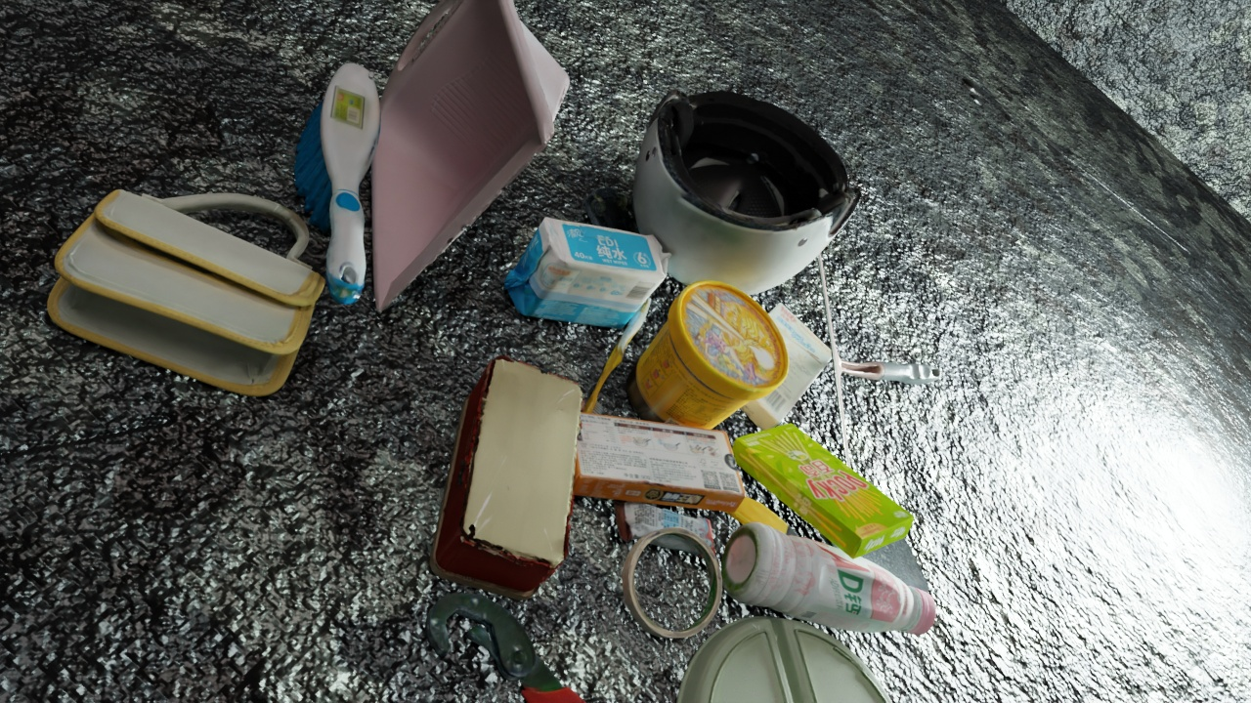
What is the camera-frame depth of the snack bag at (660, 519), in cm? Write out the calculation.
Edges: (616, 519), (714, 536)
True size across the view ≈ 8.3 cm
Size in pixels = √((714 − 616)² + (536 − 519)²) = 99 px
Focal length ≈ 900 px
Distance = focal length × true size ÷ size in pixels = 900 × 8.3 ÷ 99 = 75.5 cm
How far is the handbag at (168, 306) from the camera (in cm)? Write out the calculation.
Edges: (56, 252), (305, 339)
True size across the view ≈ 19.5 cm
Size in pixels = √((305 − 56)² + (339 − 252)²) = 264 px
Distance = focal length × true size ÷ size in pixels = 900 × 19.5 ÷ 264 = 66.5 cm
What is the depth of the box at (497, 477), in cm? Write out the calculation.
Edges: (539, 369), (490, 592)
True size across the view ≈ 17.2 cm
Size in pixels = √((539 − 490)² + (592 − 369)²) = 228 px
Distance = focal length × true size ÷ size in pixels = 900 × 17.2 ÷ 228 = 67.9 cm
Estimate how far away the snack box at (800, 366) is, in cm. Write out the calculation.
Edges: (807, 327), (743, 411)
True size across the view ≈ 11.2 cm
Size in pixels = √((807 − 743)² + (411 − 327)²) = 106 px
Distance = focal length × true size ÷ size in pixels = 900 × 11.2 ÷ 106 = 95.1 cm
